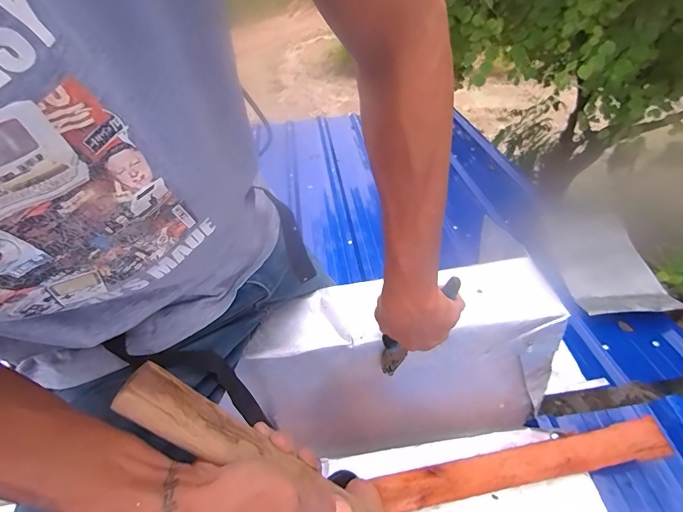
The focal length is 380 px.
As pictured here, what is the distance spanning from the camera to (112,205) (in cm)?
19.3

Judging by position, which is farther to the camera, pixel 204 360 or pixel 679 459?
pixel 679 459

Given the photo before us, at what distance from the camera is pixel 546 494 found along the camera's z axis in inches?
25.05

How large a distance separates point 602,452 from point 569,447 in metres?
0.050

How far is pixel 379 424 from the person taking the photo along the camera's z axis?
0.619 m

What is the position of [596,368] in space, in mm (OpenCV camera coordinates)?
(805, 357, 1195)

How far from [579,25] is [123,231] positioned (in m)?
2.045

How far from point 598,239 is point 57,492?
74.74 inches

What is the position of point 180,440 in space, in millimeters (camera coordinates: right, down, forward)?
(-117, 134, 274)

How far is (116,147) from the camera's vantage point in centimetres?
17.9

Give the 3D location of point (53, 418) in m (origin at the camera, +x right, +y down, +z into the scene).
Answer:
(-0.190, 0.108, 0.250)

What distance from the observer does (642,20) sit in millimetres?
1581

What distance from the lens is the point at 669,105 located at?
1.929 meters

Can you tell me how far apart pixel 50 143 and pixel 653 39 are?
86.93 inches

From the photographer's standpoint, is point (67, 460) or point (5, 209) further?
point (67, 460)

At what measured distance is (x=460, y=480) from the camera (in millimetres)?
605

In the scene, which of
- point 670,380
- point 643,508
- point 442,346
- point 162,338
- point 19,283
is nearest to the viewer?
point 19,283

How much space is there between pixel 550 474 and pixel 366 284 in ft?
1.424

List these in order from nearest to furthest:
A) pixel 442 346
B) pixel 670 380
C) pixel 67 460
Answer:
pixel 67 460, pixel 442 346, pixel 670 380

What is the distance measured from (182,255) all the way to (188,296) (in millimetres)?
114

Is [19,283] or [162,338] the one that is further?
[162,338]

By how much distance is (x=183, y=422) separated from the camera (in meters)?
0.275

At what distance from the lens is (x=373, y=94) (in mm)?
276
